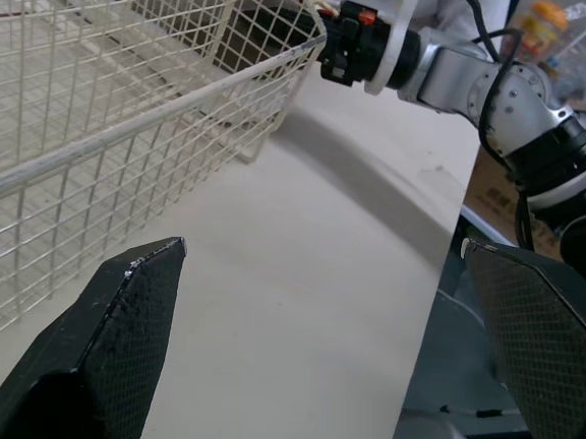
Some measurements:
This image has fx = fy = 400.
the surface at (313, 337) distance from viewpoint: 22.6 centimetres
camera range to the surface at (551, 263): 7.6 centimetres
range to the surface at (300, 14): 26.5 centimetres
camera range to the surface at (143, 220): 22.5 centimetres
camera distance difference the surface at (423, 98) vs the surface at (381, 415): 11.6 centimetres
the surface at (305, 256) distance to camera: 26.7 centimetres
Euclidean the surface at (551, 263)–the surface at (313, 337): 16.5 centimetres
